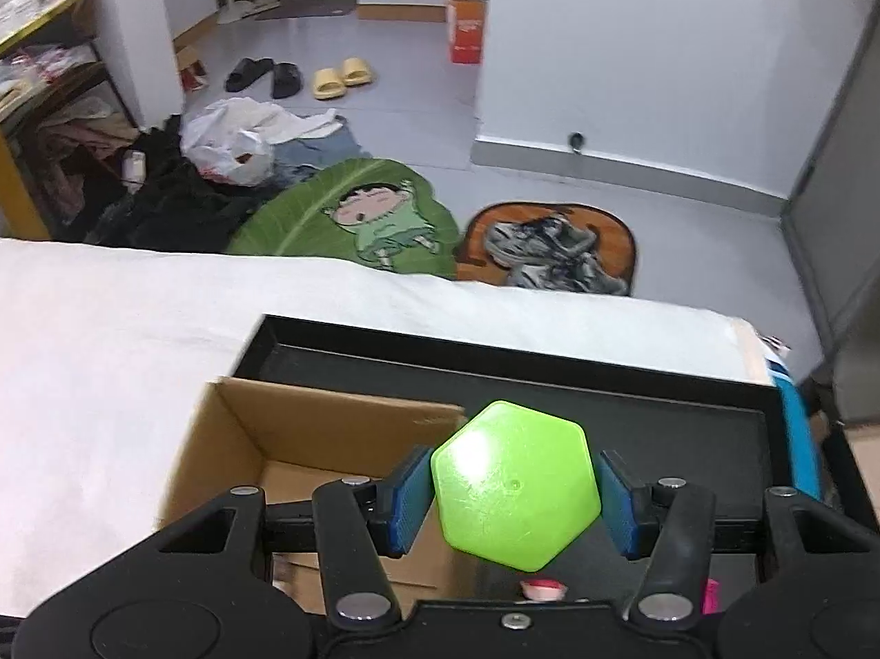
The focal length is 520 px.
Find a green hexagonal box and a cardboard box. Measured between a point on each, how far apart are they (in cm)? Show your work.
Green hexagonal box: pixel (514, 482), depth ≈ 12.9 cm
Cardboard box: pixel (464, 5), depth ≈ 160.6 cm
Difference across the image ≈ 128.7 cm
Depth difference = 160.6 - 12.9 = 147.7 cm
Total distance = √(difference across the image² + depth difference²) = √(128.7² + 147.7²) = 195.9 cm
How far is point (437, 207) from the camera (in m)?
1.23
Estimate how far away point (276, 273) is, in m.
0.44
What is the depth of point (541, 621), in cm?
5.6
